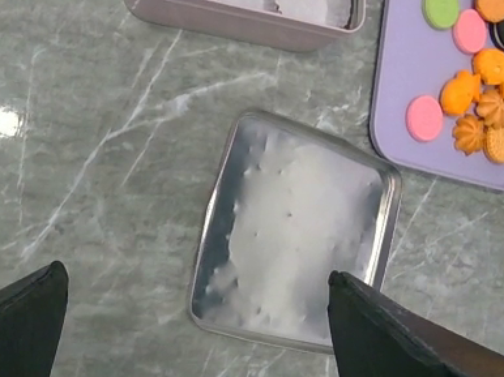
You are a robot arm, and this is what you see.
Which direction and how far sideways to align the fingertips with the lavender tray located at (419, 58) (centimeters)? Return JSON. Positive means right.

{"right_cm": 20.2}

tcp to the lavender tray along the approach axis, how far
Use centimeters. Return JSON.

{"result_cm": 36.3}

